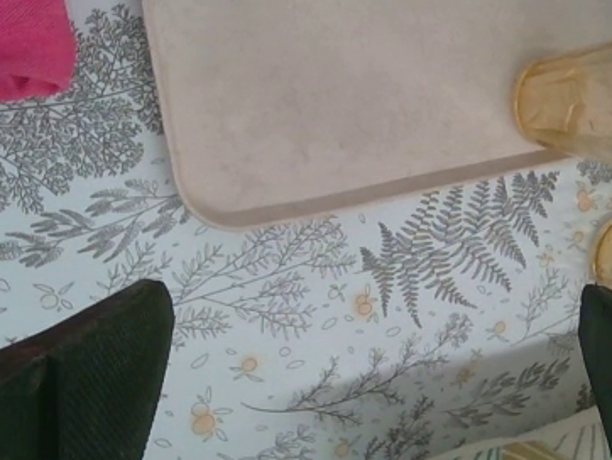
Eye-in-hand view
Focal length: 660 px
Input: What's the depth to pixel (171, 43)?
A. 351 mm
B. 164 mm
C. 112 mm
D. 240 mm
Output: A.
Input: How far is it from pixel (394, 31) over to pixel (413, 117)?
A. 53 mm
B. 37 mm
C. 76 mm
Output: A.
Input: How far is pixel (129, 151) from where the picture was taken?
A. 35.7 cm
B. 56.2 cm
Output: A.
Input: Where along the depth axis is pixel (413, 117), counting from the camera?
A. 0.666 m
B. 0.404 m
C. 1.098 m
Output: B.
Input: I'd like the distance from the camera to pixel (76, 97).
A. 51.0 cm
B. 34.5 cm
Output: B.
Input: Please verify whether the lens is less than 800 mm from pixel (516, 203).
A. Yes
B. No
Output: A.
